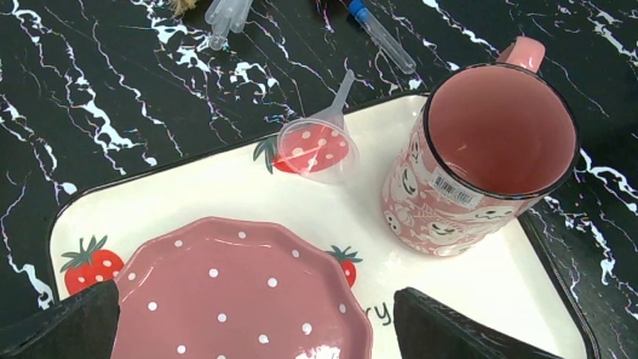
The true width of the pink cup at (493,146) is 83 millimeters.
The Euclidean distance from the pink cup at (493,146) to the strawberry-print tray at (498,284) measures 103 millimeters.
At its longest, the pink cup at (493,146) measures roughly 132 millimeters.
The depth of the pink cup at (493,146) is 317 millimeters.
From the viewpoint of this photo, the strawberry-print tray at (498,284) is 348 millimeters away.
